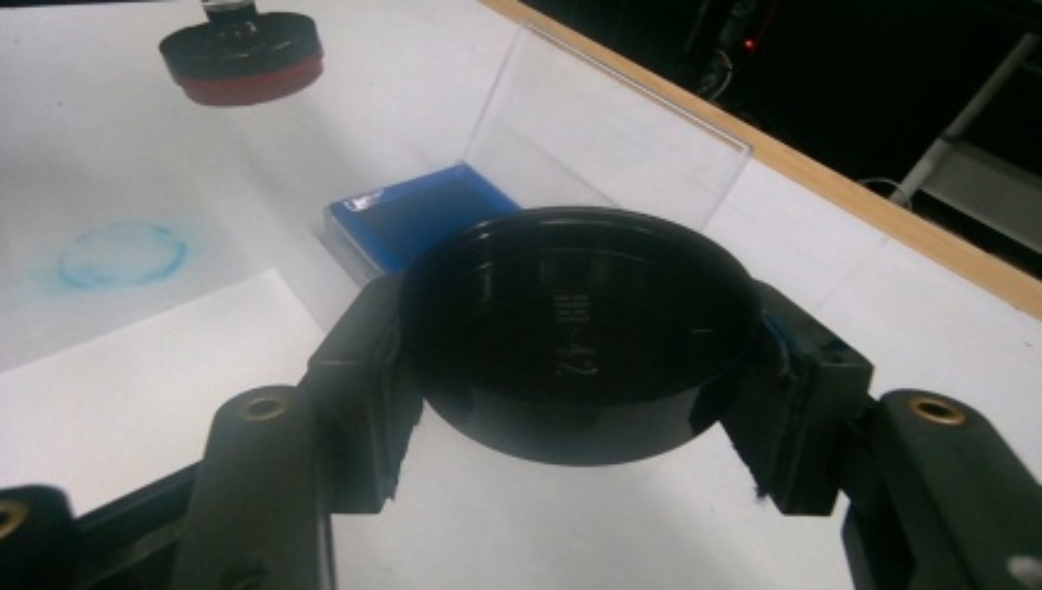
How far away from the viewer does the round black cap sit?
Approximately 108 millimetres.
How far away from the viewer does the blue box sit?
Approximately 267 millimetres.
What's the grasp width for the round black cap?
Approximately 55 millimetres.
